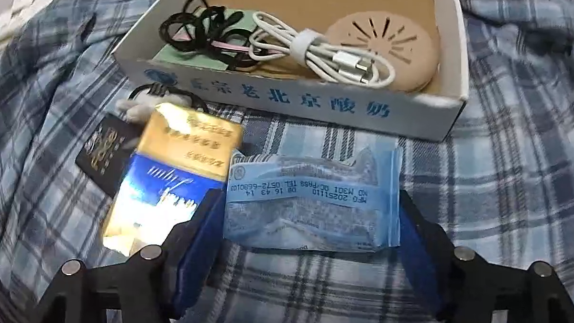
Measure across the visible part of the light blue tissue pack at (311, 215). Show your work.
Real span ≈ 4.2 cm
Endpoints: (311, 250), (312, 158)
Span in the image = sqrt((312 - 311)^2 + (250 - 158)^2) = 92 px
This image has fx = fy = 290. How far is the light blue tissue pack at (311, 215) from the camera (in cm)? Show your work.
Depth = focal length * real span / span in the image = 290 * 4.2 / 92 = 13.2 cm
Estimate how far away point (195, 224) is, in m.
0.089
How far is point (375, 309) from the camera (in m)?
0.113
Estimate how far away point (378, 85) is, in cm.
14.7
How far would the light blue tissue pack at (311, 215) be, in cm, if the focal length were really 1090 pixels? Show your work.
Depth = focal length * real span / span in the image = 1090 * 4.2 / 92 = 49.8 cm
